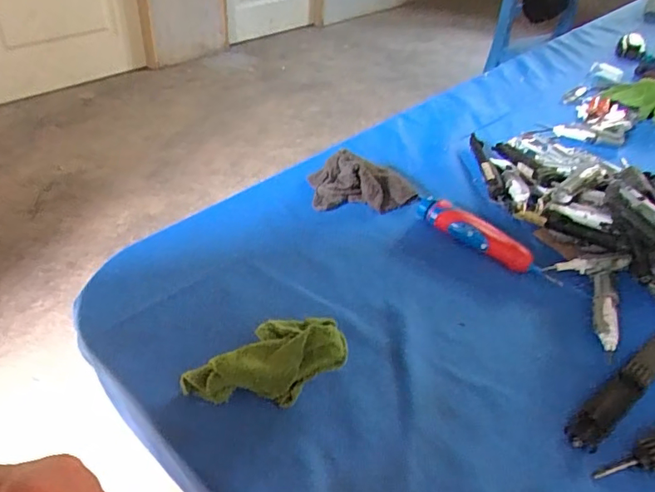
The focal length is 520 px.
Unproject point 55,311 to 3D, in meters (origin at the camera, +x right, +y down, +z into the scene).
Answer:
(-0.670, 0.161, 1.269)

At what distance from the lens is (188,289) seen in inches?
18.49

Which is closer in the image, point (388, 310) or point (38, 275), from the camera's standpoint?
point (388, 310)

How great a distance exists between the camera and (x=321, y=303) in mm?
464

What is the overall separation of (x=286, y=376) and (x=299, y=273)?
155 millimetres

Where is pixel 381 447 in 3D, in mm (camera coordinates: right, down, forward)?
(38, 141, 362)

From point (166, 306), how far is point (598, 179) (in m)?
0.51

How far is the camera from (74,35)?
231.3cm

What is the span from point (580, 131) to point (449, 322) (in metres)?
0.43

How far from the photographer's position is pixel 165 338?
42.4 centimetres

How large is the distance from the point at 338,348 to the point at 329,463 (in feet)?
0.26

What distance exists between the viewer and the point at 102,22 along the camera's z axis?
8.114 feet

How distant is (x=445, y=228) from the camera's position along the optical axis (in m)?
0.54

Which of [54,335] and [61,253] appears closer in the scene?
[54,335]

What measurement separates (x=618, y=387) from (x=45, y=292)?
1319 mm

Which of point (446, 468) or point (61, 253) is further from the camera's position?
point (61, 253)

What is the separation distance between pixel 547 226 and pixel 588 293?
95mm

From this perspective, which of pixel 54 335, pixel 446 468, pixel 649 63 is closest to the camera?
pixel 446 468

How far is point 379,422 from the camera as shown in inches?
14.84

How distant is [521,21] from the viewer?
1.65 metres

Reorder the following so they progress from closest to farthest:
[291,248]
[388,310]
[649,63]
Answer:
1. [388,310]
2. [291,248]
3. [649,63]

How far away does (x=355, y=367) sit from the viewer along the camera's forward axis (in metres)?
0.41

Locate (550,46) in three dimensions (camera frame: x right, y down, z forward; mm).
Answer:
(468, -419, 1081)
